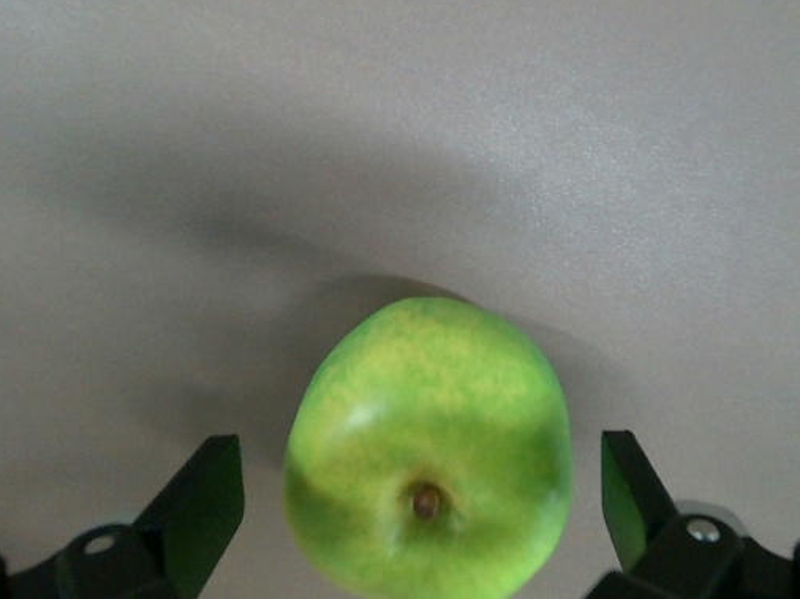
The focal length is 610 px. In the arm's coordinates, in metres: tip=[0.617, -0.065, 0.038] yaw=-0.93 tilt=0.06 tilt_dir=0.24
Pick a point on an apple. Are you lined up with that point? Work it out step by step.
Apple: pixel (429, 451)
Where the gripper would land: (421, 444)
Offset right in the picture ~ 0.003 m
Offset up in the picture ~ 0.007 m
Picture right, in the arm's axes = (cos(yaw), sin(yaw)) = (cos(-0.93), sin(-0.93)) = (0.598, -0.802)
Picture up, in the arm's axes = (-sin(yaw), cos(yaw)) = (0.802, 0.598)
Move = offset right * picture right + offset up * picture up = 0.003 * (0.598, -0.802) + 0.007 * (0.802, 0.598) = (0.007, 0.002) m
Target = tip + move = (0.617, -0.065) + (0.007, 0.002) = (0.624, -0.063) m
Length of the move = sqrt(0.007**2 + 0.002**2) = 0.007 m
Lined up (within 0.02 m)? 0.007 < 0.02, so yes
